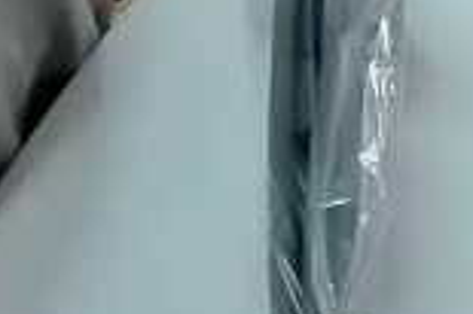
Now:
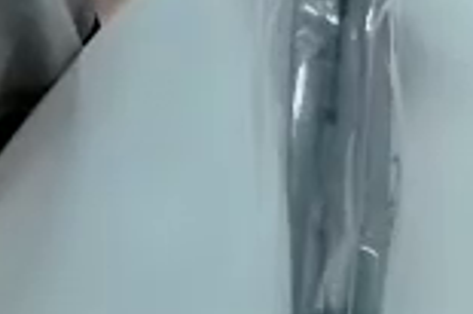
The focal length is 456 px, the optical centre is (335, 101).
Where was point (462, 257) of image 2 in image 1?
[436, 177]
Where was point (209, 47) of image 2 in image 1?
[212, 25]
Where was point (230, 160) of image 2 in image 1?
[237, 110]
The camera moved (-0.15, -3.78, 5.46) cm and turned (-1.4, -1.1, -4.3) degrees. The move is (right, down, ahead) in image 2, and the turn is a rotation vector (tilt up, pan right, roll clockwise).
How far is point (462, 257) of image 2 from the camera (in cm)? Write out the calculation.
Match in image 1: (436, 177)
Lens distortion: too large to triangulate
Depth by eye: about 23.8 cm
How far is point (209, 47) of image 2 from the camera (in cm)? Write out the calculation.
Match in image 1: (212, 25)
Lens distortion: small
Without the rotation = (212, 25) rotated by (1.4, 1.1, 4.3) degrees = (227, 5)
Disparity in y = 5 - 47 = -42 px
Pixels from centre = 5 - 101 = -96 px
Depth = (focal length * move down - pixels from centre * move ahead) / disparity = (456 * (-3.78) - (-96) * 5.46) / (-42) = (-1723.68 - (-524.16)) / (-42) = -1199.52 / (-42) = 28.6 cm
